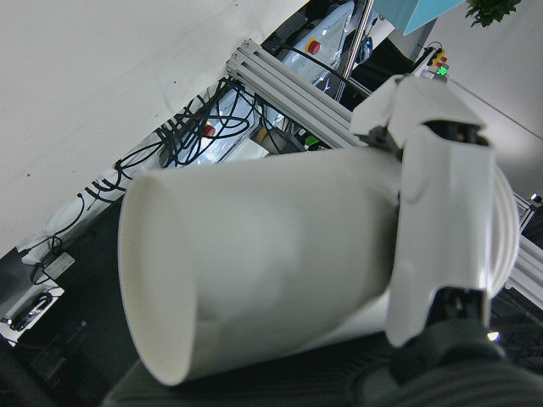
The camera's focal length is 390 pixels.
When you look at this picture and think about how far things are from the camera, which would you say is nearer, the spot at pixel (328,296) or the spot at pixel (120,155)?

the spot at pixel (328,296)

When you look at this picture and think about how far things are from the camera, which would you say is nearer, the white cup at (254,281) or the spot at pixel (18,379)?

the white cup at (254,281)

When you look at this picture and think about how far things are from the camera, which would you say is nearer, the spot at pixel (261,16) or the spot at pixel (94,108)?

the spot at pixel (94,108)

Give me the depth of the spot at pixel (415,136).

9.7cm

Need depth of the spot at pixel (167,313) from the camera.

10.0cm

